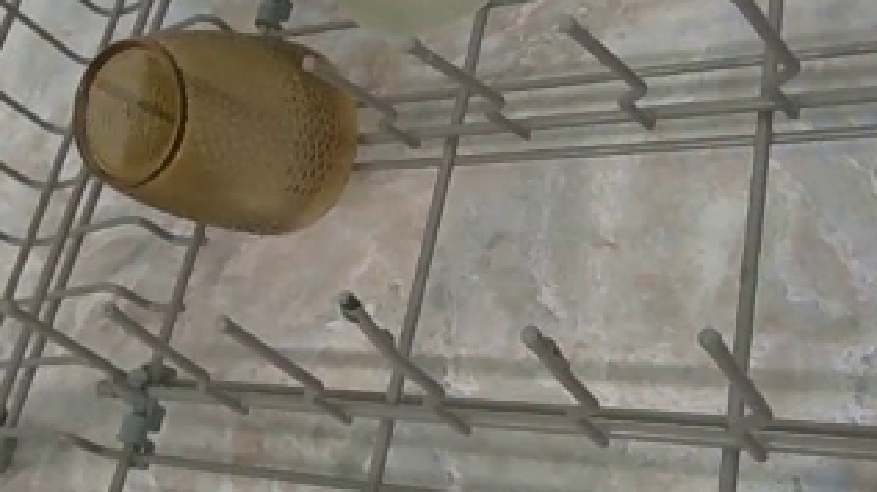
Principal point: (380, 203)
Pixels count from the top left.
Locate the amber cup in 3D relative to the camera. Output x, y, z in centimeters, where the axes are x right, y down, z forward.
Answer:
(-5.5, -2.5, 34.4)
